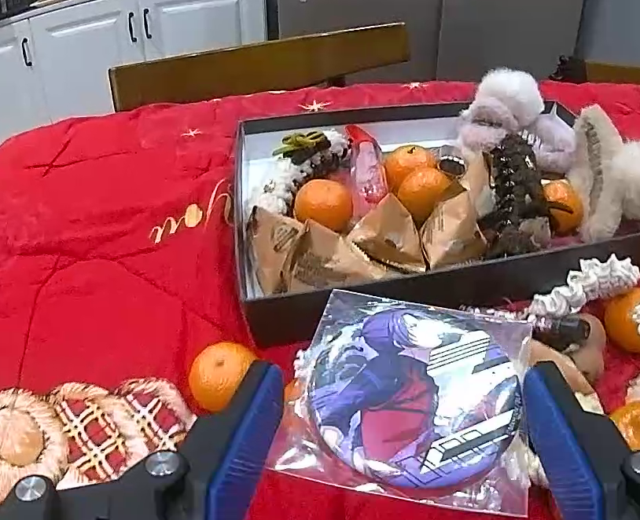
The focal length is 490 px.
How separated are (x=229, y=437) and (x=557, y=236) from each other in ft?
0.982

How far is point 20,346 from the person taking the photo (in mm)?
275

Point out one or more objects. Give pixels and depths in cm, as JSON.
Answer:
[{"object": "round badge", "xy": [410, 396], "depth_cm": 11.3}, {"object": "wooden chair", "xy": [260, 66], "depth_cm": 74.0}, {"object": "dark box", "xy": [480, 282], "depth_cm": 26.4}]

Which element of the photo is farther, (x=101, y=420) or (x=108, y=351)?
(x=108, y=351)

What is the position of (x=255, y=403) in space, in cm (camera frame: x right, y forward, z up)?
(-1.5, 10.1, -3.1)

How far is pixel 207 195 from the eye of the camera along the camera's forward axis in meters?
0.378

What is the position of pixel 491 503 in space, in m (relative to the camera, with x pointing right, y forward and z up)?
(0.038, 0.096, -0.057)

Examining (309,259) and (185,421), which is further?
(309,259)

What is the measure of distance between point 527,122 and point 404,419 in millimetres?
313

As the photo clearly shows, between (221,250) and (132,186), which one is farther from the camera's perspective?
(132,186)

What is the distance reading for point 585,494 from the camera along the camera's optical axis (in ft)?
0.221

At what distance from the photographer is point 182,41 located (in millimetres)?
1520

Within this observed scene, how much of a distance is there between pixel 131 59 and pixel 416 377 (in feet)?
5.708

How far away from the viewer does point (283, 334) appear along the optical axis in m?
0.267

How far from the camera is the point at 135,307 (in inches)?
11.77

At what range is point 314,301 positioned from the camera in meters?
0.253

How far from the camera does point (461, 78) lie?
1291 mm

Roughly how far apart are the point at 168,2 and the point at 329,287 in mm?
1568
